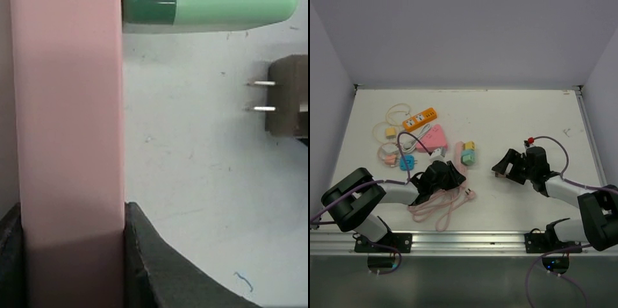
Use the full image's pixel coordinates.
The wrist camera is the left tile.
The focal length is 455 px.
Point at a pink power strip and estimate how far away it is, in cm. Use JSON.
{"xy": [63, 86], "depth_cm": 11.0}
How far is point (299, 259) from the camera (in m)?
0.285
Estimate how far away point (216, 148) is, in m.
0.218
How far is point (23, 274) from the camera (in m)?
0.128
